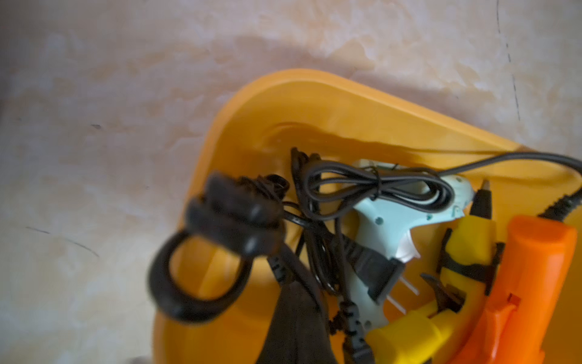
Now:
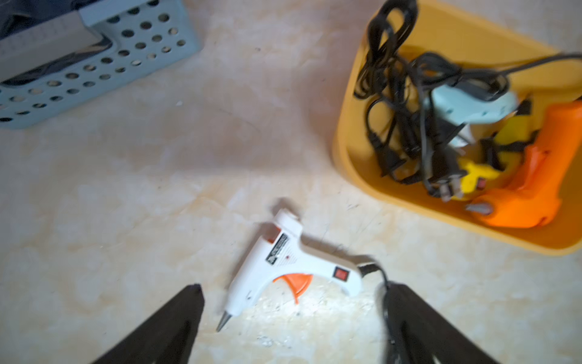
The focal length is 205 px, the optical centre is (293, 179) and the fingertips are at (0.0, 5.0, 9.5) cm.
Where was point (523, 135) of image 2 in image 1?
[483, 253]
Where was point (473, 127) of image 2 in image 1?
[417, 230]
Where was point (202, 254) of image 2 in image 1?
out of view
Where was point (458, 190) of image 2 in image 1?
out of view
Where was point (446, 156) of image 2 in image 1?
[353, 339]
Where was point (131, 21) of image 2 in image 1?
out of view
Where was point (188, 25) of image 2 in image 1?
out of view
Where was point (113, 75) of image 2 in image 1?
out of view
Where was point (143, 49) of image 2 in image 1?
out of view
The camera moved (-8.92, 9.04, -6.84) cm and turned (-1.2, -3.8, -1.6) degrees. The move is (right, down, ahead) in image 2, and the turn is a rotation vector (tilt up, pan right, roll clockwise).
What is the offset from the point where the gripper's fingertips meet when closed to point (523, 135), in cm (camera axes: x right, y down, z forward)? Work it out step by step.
Same point in image 1: (483, 253)
Lens distortion: small
Corrected for the turn = (483, 253) rotated by (1.2, 3.8, 1.6) degrees = (506, 259)
Parallax in y = 259 - 135 = 124 px
Pixels from centre = 259 - 179 = 80 px
Depth = (focal length · move down - pixels from centre · move ahead) / parallax = (205 · 9.04 - 80 · (-6.84)) / 124 = (1853.2 - (-547.2)) / 124 = 2400.4 / 124 = 19.4 cm
Right of the camera ≈ 21.9 cm
Down from the camera ≈ -3.9 cm
From the fingertips = (right, down, depth) - fingertips = (21.9, -3.9, 19.4) - (0.0, 5.0, 9.5) = (21.9, -8.9, 9.9) cm
Would the fingertips close on that exact spot? no
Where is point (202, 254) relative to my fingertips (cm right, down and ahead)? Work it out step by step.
Same point in image 1: out of view, so can't triangulate
Estimated depth ≈ 20.9 cm
Right of the camera ≈ -9.4 cm
Down from the camera ≈ 7.1 cm
From the fingertips = (right, down, depth) - fingertips = (-9.4, 7.1, 20.9) - (0.0, 5.0, 9.5) = (-9.4, 2.1, 11.4) cm
Would the fingertips close on that exact spot? no
